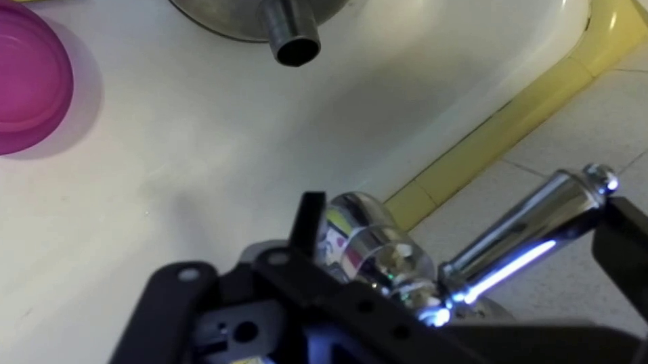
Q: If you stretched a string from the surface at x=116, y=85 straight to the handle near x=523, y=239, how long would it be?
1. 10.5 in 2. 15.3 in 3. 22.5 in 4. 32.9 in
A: 2
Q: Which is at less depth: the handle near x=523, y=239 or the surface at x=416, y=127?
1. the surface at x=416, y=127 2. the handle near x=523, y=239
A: 2
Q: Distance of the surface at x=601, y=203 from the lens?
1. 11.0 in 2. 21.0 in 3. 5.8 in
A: 3
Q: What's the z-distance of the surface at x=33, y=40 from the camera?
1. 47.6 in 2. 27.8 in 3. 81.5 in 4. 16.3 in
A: 4
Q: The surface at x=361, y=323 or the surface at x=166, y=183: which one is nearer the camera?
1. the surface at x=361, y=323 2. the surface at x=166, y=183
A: 1
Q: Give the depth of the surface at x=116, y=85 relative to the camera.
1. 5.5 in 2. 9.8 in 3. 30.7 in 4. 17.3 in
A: 4
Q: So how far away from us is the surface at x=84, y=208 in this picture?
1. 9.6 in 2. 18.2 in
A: 2
